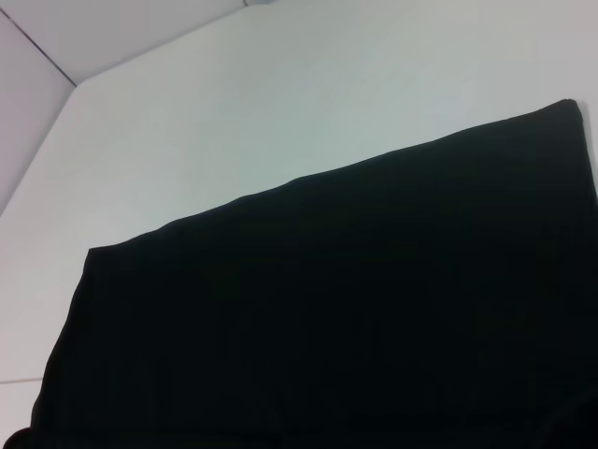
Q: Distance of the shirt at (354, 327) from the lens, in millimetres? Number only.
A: 416
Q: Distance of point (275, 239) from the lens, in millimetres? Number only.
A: 519
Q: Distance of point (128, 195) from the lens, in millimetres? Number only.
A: 719
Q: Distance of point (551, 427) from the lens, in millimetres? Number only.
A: 311
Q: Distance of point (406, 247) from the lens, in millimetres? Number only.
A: 435
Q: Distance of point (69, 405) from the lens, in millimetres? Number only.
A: 526
